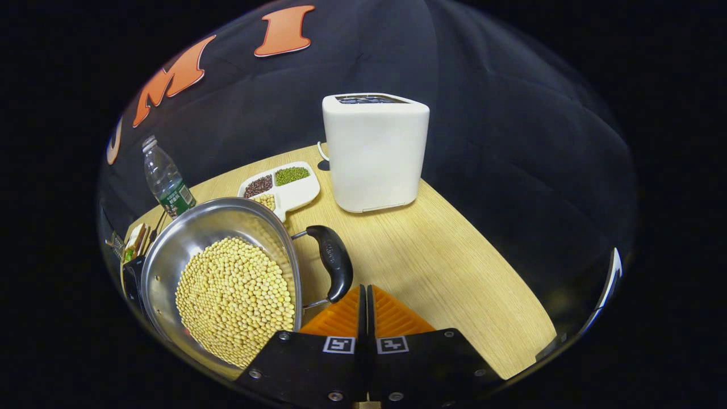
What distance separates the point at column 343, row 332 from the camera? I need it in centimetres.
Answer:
7.3 centimetres
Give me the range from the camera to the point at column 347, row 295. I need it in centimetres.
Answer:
12.0 centimetres
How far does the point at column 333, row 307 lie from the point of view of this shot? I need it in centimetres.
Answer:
10.2 centimetres
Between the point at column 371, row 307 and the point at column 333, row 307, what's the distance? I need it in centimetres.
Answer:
2.6 centimetres
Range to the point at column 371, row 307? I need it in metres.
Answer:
0.101 metres
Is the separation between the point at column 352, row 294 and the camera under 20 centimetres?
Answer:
Yes
